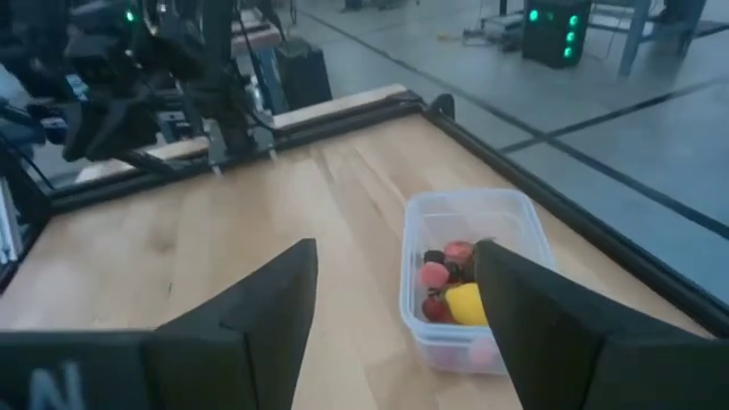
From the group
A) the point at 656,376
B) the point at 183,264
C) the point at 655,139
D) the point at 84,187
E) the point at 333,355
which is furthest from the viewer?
the point at 655,139

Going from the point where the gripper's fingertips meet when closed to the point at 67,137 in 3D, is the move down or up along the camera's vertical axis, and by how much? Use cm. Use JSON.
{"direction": "up", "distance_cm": 8.9}

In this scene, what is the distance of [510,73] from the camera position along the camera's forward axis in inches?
131.95

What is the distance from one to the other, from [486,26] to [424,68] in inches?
41.48

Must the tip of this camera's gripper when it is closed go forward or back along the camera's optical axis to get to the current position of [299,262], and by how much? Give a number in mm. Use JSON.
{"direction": "back", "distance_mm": 22}

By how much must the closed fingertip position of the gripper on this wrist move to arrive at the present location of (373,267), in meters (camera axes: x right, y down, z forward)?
(0.000, 0.057, 0.332)

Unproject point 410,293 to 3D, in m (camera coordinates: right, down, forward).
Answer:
(0.039, 0.074, 0.308)

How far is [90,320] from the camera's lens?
0.433 meters

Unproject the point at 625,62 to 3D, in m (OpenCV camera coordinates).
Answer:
(2.124, -1.147, 2.982)

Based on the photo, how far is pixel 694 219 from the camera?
64.73 inches

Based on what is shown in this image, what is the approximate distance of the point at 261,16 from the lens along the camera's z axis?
6.913 ft

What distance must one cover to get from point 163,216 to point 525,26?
3.639 metres

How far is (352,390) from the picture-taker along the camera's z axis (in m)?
0.321

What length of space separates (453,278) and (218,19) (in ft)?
1.668

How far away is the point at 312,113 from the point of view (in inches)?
33.06

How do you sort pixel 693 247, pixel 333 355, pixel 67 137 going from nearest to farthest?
pixel 333 355 < pixel 67 137 < pixel 693 247

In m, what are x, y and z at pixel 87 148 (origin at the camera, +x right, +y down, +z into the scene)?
(-0.297, -0.059, 0.394)

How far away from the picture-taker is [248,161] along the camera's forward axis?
70.1cm

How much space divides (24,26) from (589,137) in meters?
2.617

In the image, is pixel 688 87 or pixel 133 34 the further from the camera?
pixel 688 87

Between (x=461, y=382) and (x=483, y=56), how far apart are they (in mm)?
4021

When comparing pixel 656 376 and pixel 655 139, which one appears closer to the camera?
pixel 656 376

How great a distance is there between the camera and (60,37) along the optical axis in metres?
0.424

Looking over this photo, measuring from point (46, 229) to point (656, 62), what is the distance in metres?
4.065

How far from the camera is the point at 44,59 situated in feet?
1.364

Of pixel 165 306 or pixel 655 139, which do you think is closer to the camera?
pixel 165 306

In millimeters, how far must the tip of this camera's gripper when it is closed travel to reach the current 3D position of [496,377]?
270
